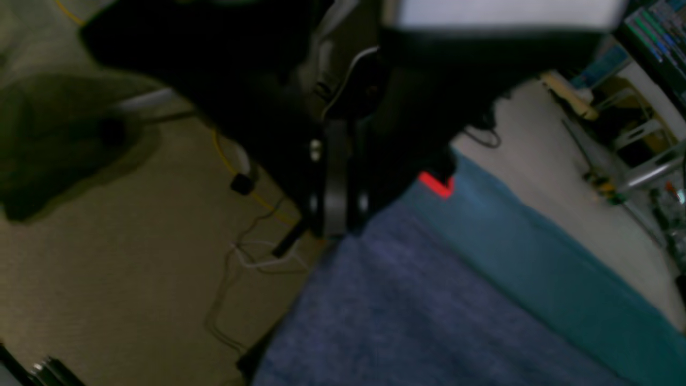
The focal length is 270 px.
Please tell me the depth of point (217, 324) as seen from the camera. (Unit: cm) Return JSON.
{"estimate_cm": 76.8}

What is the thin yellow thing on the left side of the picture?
It looks like a yellow cable running across the floor.

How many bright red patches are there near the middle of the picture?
Just one.

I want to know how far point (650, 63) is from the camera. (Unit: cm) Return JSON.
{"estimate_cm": 60.1}

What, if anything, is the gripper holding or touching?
Can't tell; the view is too dark and blurry.

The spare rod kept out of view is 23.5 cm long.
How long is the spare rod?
23.5 cm.

